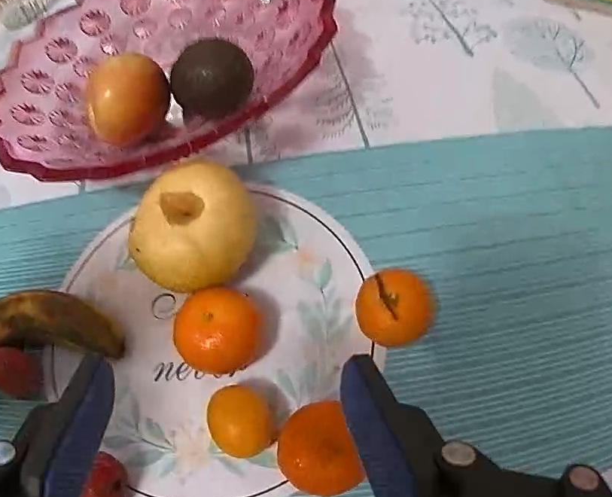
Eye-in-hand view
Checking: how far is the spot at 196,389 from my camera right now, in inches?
9 in

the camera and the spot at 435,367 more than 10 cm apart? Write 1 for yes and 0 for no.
1

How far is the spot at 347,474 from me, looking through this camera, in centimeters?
18 cm

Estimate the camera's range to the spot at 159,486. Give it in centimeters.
21 cm

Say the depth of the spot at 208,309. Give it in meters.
0.22 m

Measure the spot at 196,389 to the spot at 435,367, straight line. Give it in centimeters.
13 cm

